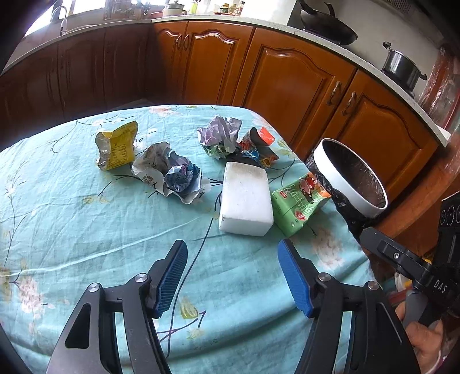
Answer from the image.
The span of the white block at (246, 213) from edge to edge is 5 cm.
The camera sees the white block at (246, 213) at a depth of 18 cm.
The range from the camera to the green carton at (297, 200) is 20 cm.
